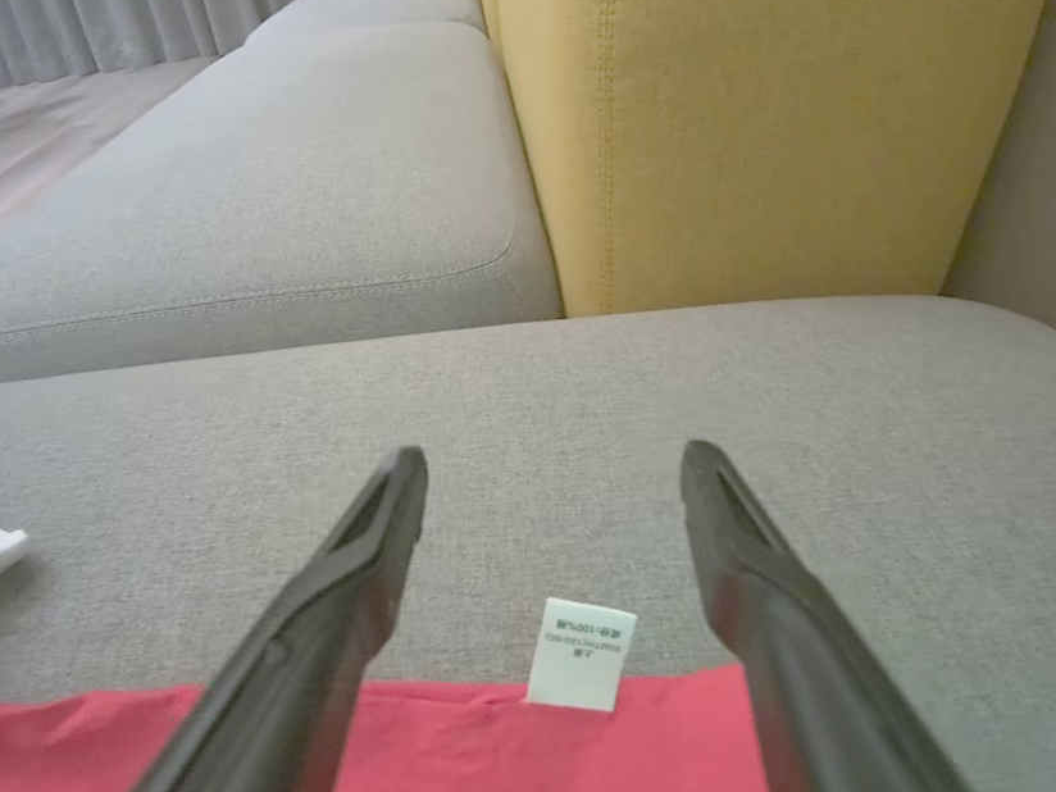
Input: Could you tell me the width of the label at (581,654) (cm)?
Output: 2.5 centimetres
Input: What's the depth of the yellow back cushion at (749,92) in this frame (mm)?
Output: 383 millimetres
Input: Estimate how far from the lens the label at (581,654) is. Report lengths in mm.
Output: 177 millimetres
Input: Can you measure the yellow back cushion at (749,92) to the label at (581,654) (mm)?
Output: 354 millimetres
